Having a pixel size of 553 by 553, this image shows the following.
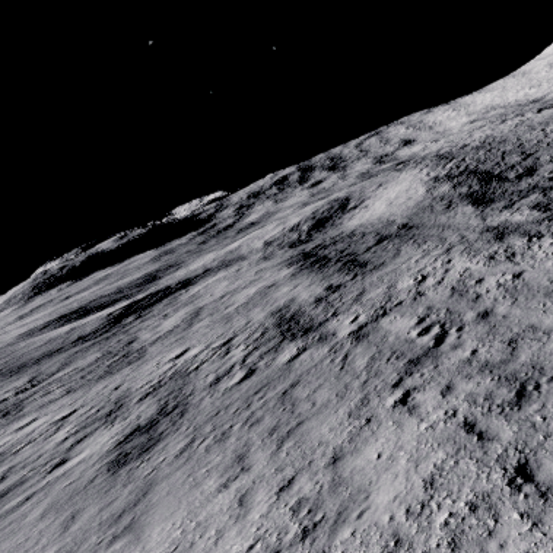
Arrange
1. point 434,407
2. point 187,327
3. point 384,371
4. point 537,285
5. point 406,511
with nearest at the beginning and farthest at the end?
point 406,511, point 434,407, point 384,371, point 537,285, point 187,327

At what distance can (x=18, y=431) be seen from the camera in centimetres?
2534

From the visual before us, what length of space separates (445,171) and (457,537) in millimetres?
48033

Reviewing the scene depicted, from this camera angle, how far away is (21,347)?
52.0 metres

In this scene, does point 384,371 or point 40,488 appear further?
point 40,488

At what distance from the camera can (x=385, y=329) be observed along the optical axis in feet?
54.6

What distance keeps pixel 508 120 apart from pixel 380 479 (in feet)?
255

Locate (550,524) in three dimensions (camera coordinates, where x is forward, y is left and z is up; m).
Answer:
(6.09, -3.60, -3.22)

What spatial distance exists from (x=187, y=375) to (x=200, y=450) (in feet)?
26.5

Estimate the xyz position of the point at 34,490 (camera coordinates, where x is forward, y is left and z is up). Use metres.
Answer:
(17.02, 7.59, -6.73)

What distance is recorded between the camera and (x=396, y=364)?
44.3 feet

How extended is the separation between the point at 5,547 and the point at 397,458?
431 inches

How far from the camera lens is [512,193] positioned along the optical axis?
31384mm

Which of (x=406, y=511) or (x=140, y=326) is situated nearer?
(x=406, y=511)

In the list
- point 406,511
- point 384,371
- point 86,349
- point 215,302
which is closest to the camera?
point 406,511

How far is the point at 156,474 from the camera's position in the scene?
1386 centimetres

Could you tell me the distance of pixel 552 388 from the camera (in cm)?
887

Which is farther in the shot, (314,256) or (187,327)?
(314,256)

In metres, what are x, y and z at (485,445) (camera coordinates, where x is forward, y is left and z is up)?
(8.24, -3.72, -2.97)

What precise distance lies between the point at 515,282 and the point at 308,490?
10.3 m

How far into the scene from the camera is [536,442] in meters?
7.66

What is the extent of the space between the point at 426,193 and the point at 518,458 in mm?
38975

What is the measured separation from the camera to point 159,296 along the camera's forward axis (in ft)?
169
